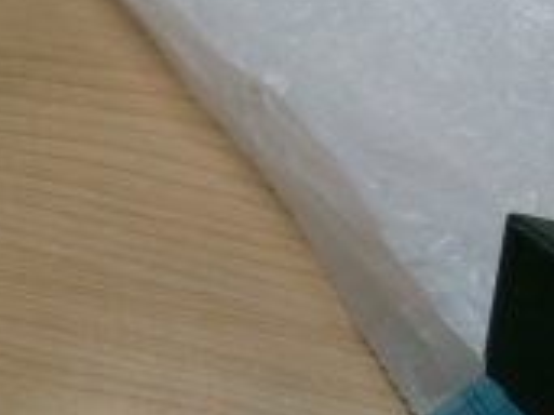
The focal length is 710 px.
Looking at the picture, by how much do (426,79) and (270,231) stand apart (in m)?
0.080

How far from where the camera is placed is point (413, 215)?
0.187 m

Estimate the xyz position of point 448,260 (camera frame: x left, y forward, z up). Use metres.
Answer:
(-0.039, 0.174, -0.013)

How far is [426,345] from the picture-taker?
0.522ft

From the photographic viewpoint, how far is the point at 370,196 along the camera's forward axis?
19.3 centimetres

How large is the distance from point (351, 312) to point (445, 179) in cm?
5.1

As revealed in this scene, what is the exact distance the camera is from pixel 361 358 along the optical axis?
0.530 ft

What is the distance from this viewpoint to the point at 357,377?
0.518ft

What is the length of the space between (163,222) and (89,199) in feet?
0.080

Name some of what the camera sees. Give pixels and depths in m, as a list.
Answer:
- bag (536, 53): 0.242 m

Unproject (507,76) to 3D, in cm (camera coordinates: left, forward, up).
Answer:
(-7.0, 23.4, 4.1)

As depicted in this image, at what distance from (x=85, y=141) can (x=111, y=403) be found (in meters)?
0.093

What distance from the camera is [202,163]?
0.206 m

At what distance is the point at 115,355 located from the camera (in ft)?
0.526

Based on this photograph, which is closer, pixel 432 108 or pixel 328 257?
pixel 328 257

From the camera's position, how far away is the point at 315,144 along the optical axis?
210mm

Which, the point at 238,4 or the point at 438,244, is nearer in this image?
the point at 438,244

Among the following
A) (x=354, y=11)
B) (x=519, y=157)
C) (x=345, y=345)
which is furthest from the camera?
(x=354, y=11)
